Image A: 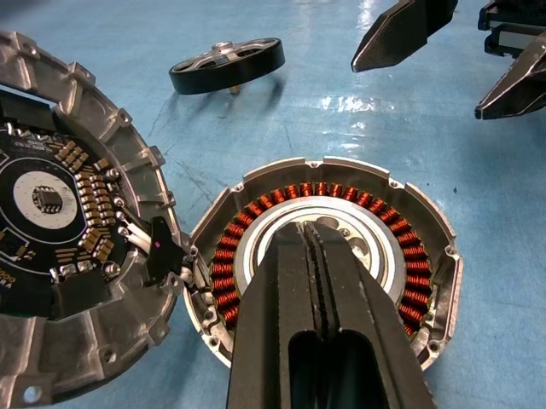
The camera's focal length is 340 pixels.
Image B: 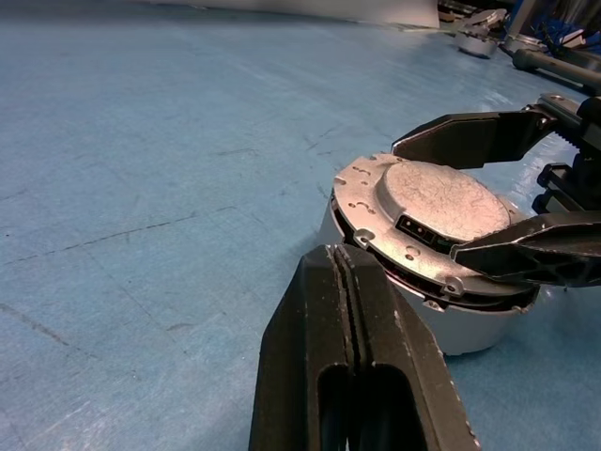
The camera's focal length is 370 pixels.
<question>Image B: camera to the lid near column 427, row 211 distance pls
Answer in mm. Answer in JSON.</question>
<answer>{"estimate_mm": 142}</answer>
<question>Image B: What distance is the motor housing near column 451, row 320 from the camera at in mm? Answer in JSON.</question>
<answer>{"estimate_mm": 130}</answer>
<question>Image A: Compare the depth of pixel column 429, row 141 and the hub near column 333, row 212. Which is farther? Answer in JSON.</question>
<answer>{"estimate": "pixel column 429, row 141"}</answer>
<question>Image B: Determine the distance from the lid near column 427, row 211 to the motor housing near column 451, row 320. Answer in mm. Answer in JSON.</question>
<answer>{"estimate_mm": 41}</answer>
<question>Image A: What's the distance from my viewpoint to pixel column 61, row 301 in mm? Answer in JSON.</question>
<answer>{"estimate_mm": 78}</answer>
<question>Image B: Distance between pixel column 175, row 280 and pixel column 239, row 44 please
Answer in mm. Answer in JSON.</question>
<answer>{"estimate_mm": 415}</answer>
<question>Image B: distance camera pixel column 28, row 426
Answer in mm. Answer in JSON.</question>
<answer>{"estimate_mm": 101}</answer>
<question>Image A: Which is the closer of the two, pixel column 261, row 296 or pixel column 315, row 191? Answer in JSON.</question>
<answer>{"estimate": "pixel column 261, row 296"}</answer>
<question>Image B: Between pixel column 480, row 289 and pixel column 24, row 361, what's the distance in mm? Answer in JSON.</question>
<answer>{"estimate_mm": 149}</answer>
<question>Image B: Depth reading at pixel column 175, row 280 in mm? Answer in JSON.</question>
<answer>{"estimate_mm": 150}</answer>
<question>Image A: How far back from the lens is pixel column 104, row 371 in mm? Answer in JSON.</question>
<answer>{"estimate_mm": 74}</answer>
